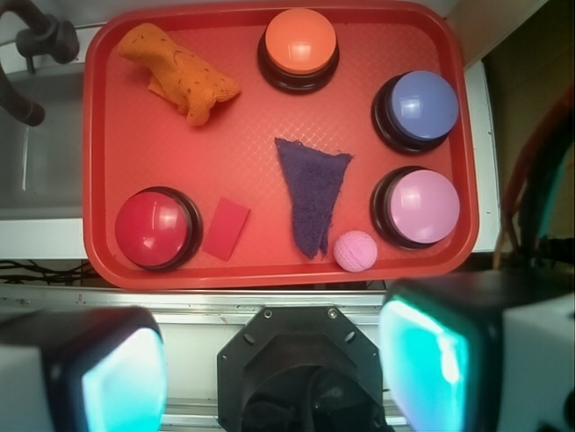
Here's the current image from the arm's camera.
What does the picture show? A tray holding four round buttons, two pieces of cloth, a small ball and a flat rectangular piece sits beside a sink, with a gripper in the foreground.
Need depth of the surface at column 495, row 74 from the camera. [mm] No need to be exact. About 320 mm
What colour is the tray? The tray is red.
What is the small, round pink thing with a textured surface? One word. Ball
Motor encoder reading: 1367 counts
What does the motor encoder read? 1367 counts
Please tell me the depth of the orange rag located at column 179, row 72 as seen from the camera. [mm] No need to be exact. About 263 mm
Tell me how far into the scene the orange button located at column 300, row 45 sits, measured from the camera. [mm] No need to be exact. About 288 mm
